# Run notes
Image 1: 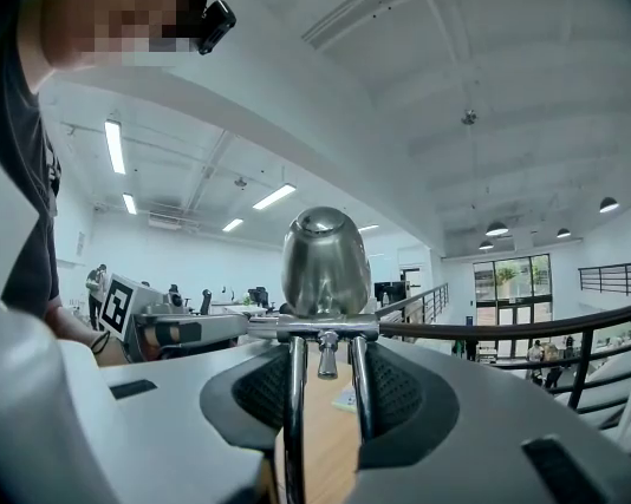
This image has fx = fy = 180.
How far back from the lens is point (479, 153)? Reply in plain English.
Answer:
From where the picture was taken, point (479, 153) is about 2.57 m away.
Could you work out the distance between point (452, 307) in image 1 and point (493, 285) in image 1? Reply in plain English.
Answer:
As the crow flies, point (452, 307) in image 1 to point (493, 285) in image 1 is 2.16 m.
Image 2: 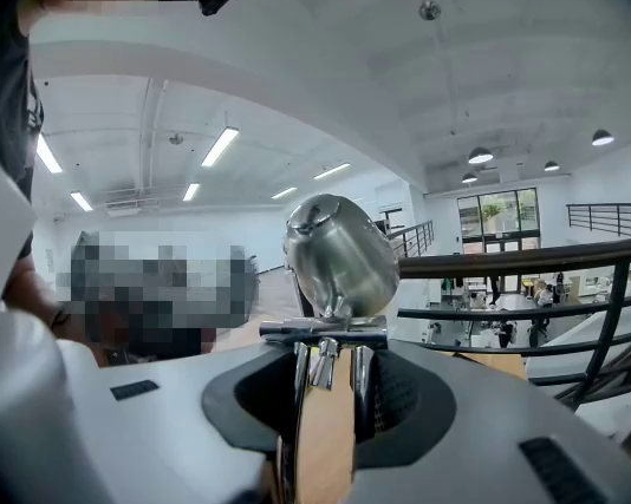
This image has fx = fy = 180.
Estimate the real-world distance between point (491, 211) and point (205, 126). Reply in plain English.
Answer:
Measured in 3D, the distance from point (491, 211) to point (205, 126) is 9.96 m.
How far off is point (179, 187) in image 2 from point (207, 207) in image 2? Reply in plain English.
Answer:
The Euclidean distance from point (207, 207) in image 2 to point (179, 187) in image 2 measures 1.19 m.
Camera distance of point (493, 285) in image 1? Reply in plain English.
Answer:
The camera is separated from point (493, 285) in image 1 by 5.57 m.
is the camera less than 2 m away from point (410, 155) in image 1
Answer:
no
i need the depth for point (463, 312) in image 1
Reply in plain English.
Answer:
Measured from the camera, point (463, 312) in image 1 is 6.01 m away.
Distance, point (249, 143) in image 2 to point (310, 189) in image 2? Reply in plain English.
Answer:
As the crow flies, point (249, 143) in image 2 to point (310, 189) in image 2 is 3.12 m.
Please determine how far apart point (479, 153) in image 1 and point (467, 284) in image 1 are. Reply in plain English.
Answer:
The vector from point (479, 153) in image 1 to point (467, 284) in image 1 has a length of 6.01 m.
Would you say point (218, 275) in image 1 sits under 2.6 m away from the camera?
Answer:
no
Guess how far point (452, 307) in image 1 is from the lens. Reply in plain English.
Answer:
The z-distance from the camera to point (452, 307) in image 1 is 6.24 m.
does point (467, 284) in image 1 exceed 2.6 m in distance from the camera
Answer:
yes
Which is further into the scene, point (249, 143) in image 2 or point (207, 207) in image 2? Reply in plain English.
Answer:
As for point (249, 143) in image 2 and point (207, 207) in image 2, the farther away is point (207, 207) in image 2.
